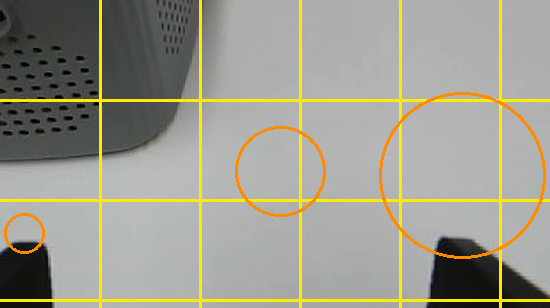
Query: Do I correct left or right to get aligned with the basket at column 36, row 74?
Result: left
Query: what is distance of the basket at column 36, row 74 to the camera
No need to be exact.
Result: 389 mm
